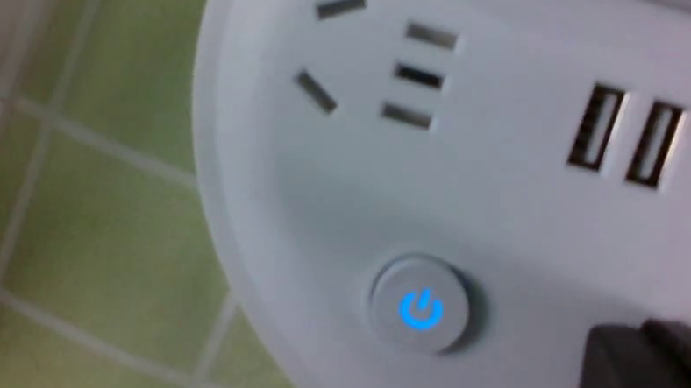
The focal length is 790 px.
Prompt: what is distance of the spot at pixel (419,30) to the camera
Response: 11.6 cm.

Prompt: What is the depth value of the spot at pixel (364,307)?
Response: 12.6 cm.

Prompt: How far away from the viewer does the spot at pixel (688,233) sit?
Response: 11.8 cm.

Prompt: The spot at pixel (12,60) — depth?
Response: 15.6 cm.

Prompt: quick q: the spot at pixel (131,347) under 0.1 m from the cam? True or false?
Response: False.

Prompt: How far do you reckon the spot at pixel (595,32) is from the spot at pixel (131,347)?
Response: 11.1 cm.

